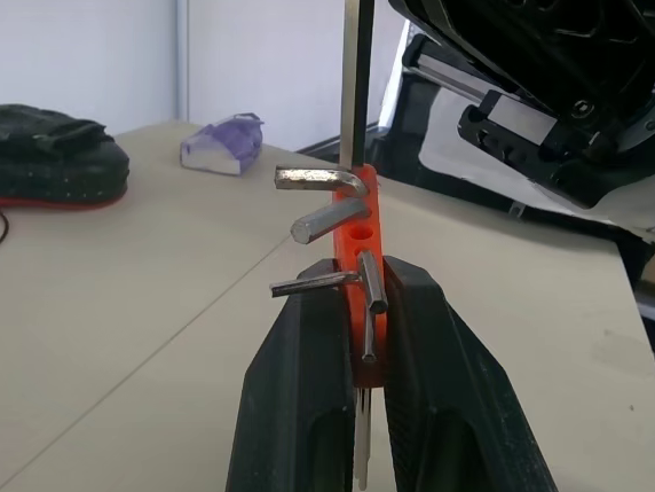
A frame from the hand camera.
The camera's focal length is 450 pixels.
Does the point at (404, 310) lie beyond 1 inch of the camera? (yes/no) yes
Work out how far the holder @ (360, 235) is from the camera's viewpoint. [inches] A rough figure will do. 3
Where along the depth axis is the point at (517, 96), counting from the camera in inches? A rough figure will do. 4
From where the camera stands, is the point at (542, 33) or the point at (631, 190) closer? point at (542, 33)
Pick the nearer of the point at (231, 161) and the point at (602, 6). point at (602, 6)
